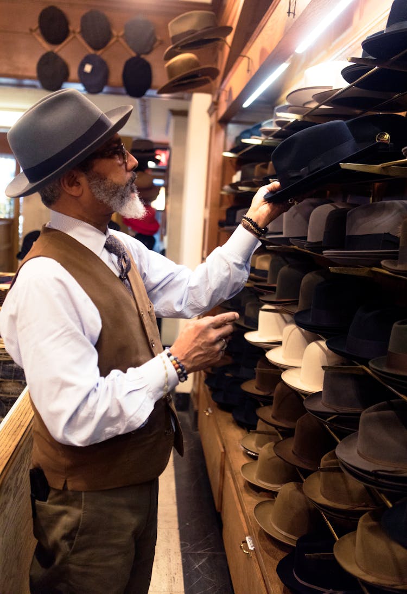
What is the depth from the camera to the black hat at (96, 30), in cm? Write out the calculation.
Edges: (96, 9), (96, 51)
Actual span parallel to the image plane ≈ 33.0 cm
Apparent span = 51 - 9 = 42 px
Focal length ≈ 580 px
Distance = focal length × actual span / apparent span = 580 × 33.0 / 42 = 455.7 cm
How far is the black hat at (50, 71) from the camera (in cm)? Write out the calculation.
Edges: (52, 51), (52, 91)
Actual span parallel to the image plane ≈ 32.6 cm
Apparent span = 91 - 51 = 40 px
Distance = focal length × actual span / apparent span = 580 × 32.6 / 40 = 472.7 cm
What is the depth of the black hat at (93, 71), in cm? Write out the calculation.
Edges: (93, 53), (93, 94)
Actual span parallel to the image plane ≈ 33.0 cm
Apparent span = 94 - 53 = 41 px
Distance = focal length × actual span / apparent span = 580 × 33.0 / 41 = 466.8 cm
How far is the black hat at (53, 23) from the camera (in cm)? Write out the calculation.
Edges: (53, 5), (53, 46)
Actual span parallel to the image plane ≈ 31.9 cm
Apparent span = 46 - 5 = 41 px
Distance = focal length × actual span / apparent span = 580 × 31.9 / 41 = 451.3 cm
